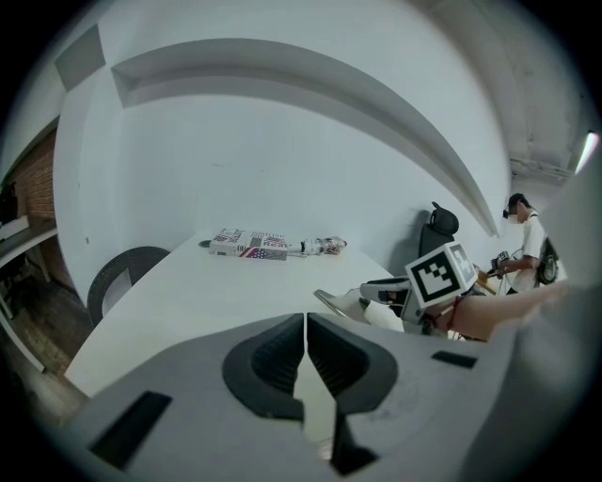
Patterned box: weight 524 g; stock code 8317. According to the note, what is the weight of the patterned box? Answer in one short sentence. The patterned box weighs 524 g.
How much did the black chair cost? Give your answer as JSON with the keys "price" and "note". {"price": null, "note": "The photo doesn't show what the chair cost."}
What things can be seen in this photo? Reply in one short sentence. There is a white table with a patterned box on it, a black office chair, a cube with a black-and-white marker, gripper jaws, and a person in a cap.
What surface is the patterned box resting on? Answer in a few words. A white tabletop.
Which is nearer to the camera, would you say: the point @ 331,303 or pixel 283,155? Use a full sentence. Comparing the point @ 331,303 with pixel 283,155, the nearer to the camera is the point @ 331,303.
